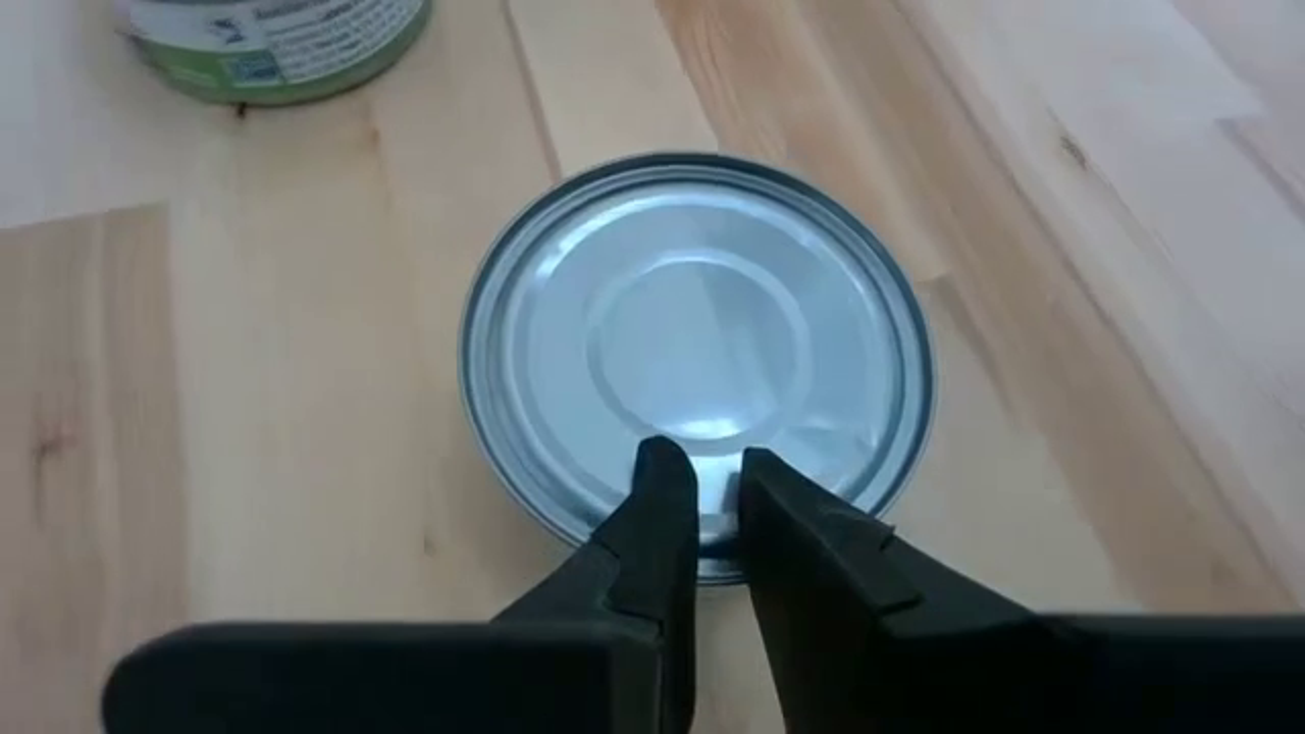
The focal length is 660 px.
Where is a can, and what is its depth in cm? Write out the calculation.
Location: (241, 51)
Edge pixels: (139, 53), (400, 53)
Span in the image = 400 - 139 = 261 px
Physical span ≈ 5.5 cm
Depth = focal length · physical span / span in the image = 660 · 5.5 / 261 = 13.9 cm
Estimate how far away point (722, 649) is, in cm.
11.1
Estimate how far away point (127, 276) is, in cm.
12.3
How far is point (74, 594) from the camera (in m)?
0.104
